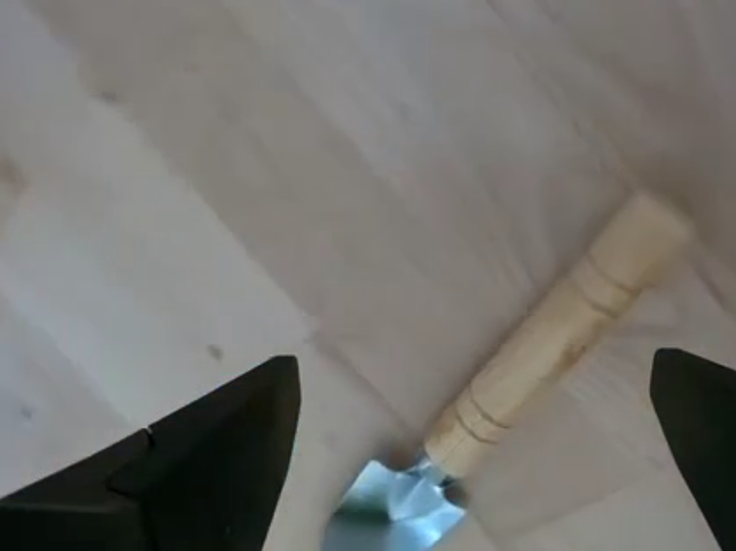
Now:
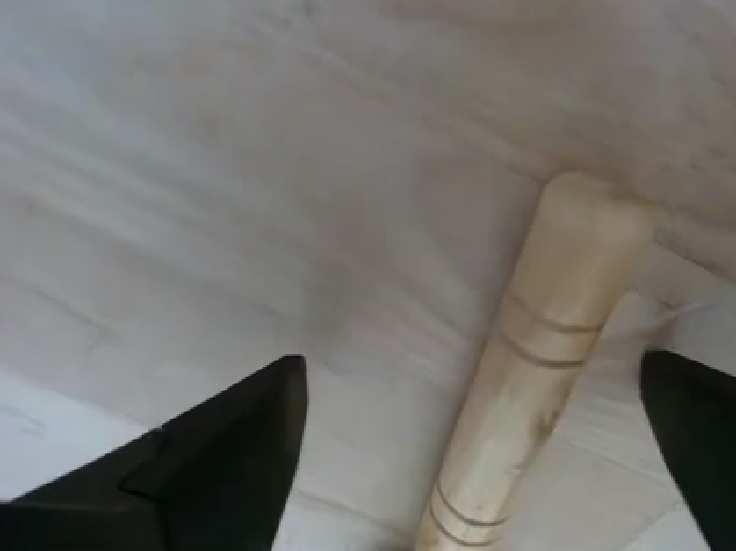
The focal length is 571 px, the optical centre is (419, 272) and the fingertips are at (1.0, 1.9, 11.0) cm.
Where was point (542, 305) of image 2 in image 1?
[607, 264]
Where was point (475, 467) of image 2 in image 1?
[510, 372]
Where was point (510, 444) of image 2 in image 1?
[543, 361]
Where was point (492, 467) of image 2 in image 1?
[521, 376]
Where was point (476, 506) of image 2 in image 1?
[495, 404]
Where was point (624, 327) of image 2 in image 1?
[646, 319]
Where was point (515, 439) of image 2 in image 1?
[548, 358]
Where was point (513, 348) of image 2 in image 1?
[575, 288]
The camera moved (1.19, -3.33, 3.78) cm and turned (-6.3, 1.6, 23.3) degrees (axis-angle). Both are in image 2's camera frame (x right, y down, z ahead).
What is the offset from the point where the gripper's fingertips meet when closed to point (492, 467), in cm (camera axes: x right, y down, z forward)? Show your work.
In image 1: (521, 376)
Lens distortion: small
Corrected for the turn = (521, 376) rotated by (6.3, -1.6, -23.3) degrees = (524, 269)
Disparity in y = 269 − 467 = -198 px
Pixels from centre = 269 − 272 = -3 px
Depth = (focal length × move down − pixels from centre × move ahead) / disparity = (571 × (-3.33) − (-3) × 3.78) / (-198) = (-1901.43 − (-11.34)) / (-198) = -1890.09 / (-198) = 9.5 cm
Right of the camera = (x − centre x) × depth / focal length = (492 − 419) × 9.5 / 571 = 1.2 cm
Down from the camera = (y − centre y) × depth / focal length = (467 − 272) × 9.5 / 571 = 3.2 cm
Offset = (right, down, depth) − fingertips = (1.2, 3.2, 9.5) − (1.0, 1.9, 11.0) = (0.2, 1.3, -1.5) cm
Is that point where the fingertips would close? yes
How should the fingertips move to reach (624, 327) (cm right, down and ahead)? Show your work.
In image 1: (646, 319)
Lens distortion: small
Corrected for the turn = (646, 319) rotated by (6.3, -1.6, -23.3) degrees = (617, 168)
Disparity in y = 168 − 327 = -159 px
Pixels from centre = 168 − 272 = -104 px
Depth = (focal length × move down − pixels from centre × move ahead) / disparity = (571 × (-3.33) − (-104) × 3.78) / (-159) = (-1901.43 − (-393.12)) / (-159) = -1508.31 / (-159) = 9.5 cm
Right of the camera = (x − centre x) × depth / focal length = (624 − 419) × 9.5 / 571 = 3.4 cm
Down from the camera = (y − centre y) × depth / focal length = (327 − 272) × 9.5 / 571 = 0.9 cm
Offset = (right, down, depth) − fingertips = (3.4, 0.9, 9.5) − (1.0, 1.9, 11.0) = (2.4, -1.0, -1.5) cm
Is that point where the fingertips would close? maybe
